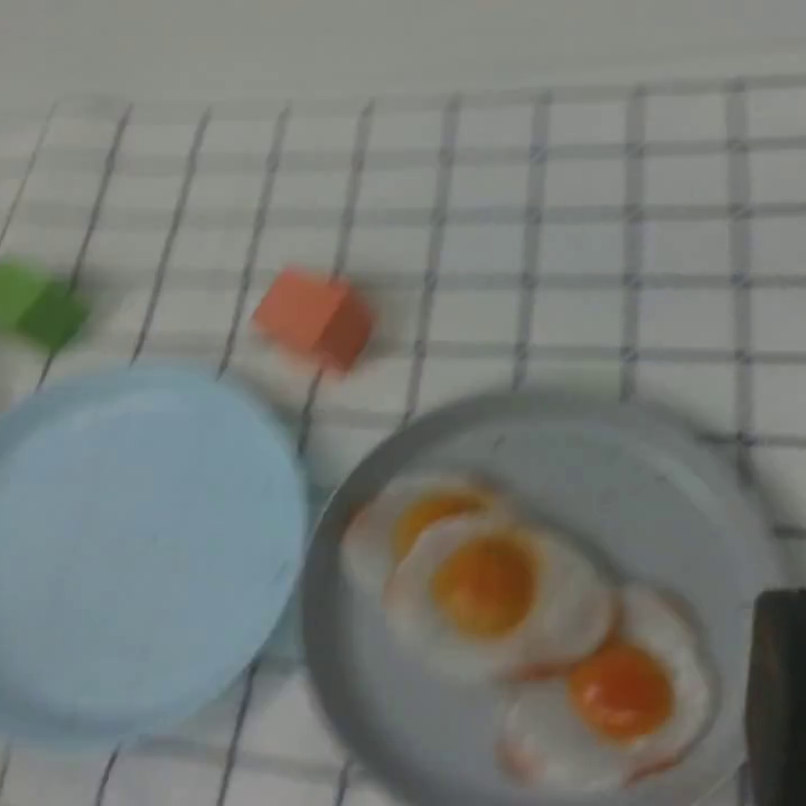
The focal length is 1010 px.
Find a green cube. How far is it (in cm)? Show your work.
Position in the image: (20, 300)
Opposite edges: (14, 333), (45, 273)
Size in pixels = sqrt((45 - 14)**2 + (333 - 273)**2) = 68 px
Real size ~ 3.2 cm
Depth = focal length * real size / size in pixels = 1010 * 3.2 / 68 = 47.5 cm
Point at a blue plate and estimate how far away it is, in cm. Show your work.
Position in the image: (104, 544)
Opposite edges: (80, 744), (130, 369)
Size in pixels = sqrt((130 - 80)**2 + (744 - 369)**2) = 378 px
Real size ~ 16.7 cm
Depth = focal length * real size / size in pixels = 1010 * 16.7 / 378 = 44.6 cm
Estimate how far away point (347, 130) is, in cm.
53.8
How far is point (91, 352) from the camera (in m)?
0.507
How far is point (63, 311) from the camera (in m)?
0.500
